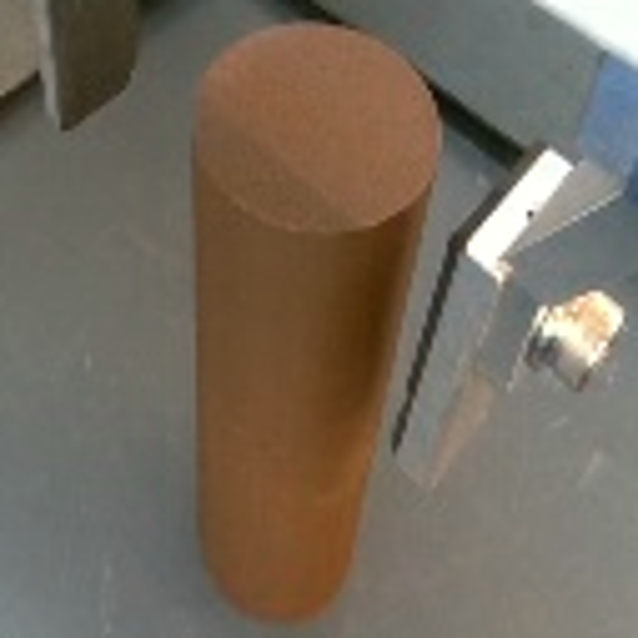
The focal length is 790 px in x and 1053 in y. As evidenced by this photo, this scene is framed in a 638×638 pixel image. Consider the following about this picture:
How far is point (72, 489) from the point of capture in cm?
20.3

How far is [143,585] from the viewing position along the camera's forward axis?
0.192 m

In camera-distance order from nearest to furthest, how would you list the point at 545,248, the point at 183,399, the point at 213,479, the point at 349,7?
the point at 545,248
the point at 213,479
the point at 183,399
the point at 349,7

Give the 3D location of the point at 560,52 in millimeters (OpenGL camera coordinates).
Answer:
(76, 64, -274)

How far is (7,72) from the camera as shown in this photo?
27.1 cm

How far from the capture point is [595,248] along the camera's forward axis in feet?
0.339

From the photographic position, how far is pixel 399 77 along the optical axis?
0.453ft

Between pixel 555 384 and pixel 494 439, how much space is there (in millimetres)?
26

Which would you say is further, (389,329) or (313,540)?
(313,540)

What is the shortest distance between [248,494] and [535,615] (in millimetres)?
84

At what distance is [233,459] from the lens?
157 mm

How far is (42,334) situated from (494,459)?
0.133 m

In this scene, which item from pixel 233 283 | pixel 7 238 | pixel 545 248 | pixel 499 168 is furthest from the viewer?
pixel 499 168

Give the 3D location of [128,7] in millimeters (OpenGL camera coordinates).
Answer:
(-33, 41, -137)

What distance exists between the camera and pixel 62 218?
0.829 feet

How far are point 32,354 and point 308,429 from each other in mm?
114

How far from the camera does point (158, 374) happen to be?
8.89 inches

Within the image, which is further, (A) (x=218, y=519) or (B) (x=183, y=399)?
(B) (x=183, y=399)

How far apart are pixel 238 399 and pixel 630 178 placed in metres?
0.072

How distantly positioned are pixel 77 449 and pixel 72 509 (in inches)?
0.57

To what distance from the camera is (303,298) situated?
0.125 metres

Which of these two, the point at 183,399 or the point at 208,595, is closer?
the point at 208,595

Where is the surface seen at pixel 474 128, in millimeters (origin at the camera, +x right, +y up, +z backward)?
(54, 50, -296)
